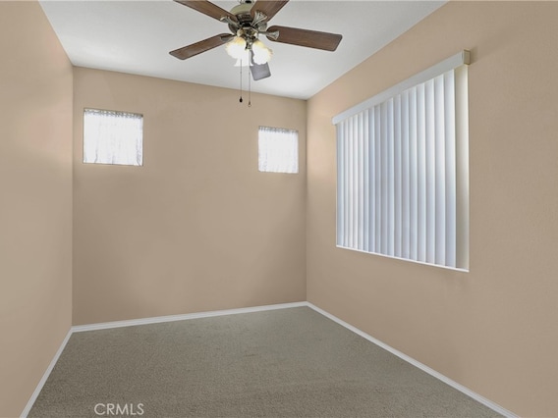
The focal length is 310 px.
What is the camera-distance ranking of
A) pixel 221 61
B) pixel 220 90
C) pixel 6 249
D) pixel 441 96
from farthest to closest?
1. pixel 220 90
2. pixel 221 61
3. pixel 441 96
4. pixel 6 249

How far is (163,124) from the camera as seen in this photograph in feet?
12.0

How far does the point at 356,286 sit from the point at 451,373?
122 cm

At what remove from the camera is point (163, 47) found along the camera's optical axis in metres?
2.93

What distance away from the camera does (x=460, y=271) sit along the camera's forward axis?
2316 millimetres

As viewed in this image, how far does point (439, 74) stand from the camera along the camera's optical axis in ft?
7.97

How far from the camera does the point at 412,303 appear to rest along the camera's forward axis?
271cm

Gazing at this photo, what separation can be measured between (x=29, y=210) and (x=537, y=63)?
3315mm

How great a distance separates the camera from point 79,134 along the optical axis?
3304mm

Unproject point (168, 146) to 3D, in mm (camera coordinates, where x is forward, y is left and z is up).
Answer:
(3677, 1314, 740)

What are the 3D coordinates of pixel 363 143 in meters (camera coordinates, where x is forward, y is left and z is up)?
(3.36, -0.89, 0.69)

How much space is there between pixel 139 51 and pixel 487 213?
3.27 metres

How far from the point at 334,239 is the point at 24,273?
2.99 meters

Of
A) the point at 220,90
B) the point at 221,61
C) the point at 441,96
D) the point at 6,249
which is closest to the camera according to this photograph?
the point at 6,249

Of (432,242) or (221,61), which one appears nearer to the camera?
(432,242)

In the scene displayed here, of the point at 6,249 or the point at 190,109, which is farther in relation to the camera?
the point at 190,109

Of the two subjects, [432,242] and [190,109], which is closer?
[432,242]

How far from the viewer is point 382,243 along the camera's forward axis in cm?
315

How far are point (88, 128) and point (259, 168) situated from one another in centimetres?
204

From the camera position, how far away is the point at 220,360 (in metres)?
2.69

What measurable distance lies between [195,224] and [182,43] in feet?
6.45

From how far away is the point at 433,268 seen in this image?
8.25ft

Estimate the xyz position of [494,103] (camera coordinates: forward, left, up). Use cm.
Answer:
(210, -140, 69)
